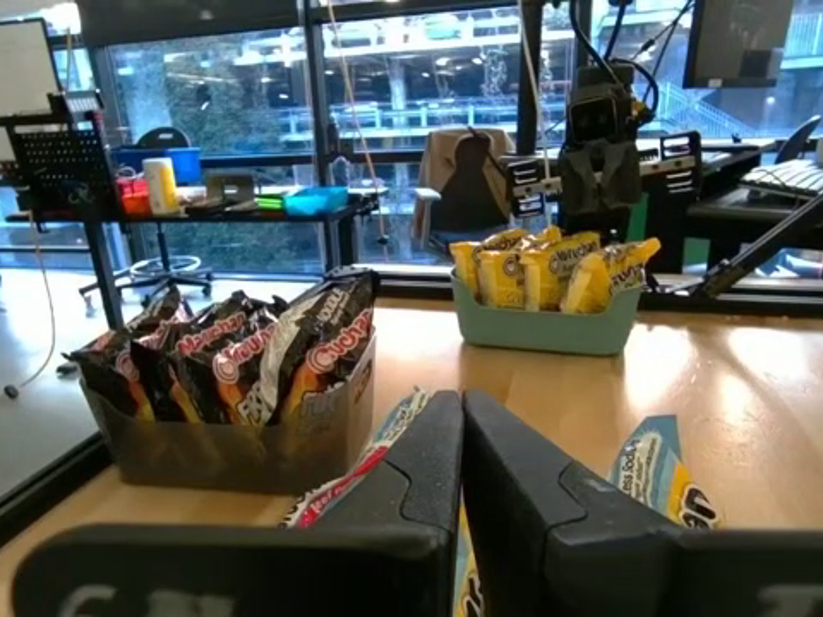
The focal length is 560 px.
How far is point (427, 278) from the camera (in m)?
0.830
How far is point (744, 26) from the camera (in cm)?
108.4
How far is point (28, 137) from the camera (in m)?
2.184
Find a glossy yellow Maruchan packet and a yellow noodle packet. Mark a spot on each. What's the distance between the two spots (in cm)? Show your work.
Glossy yellow Maruchan packet: at (607, 273), depth ≈ 55.7 cm
Yellow noodle packet: at (499, 268), depth ≈ 59.2 cm
Gap in the image plane ≈ 10.3 cm
Depth gap = 59.2 - 55.7 = 3.5 cm
Straight-line distance = sqrt(gap in the image plane^2 + depth gap^2) = sqrt(10.3^2 + 3.5^2) = 10.9 cm
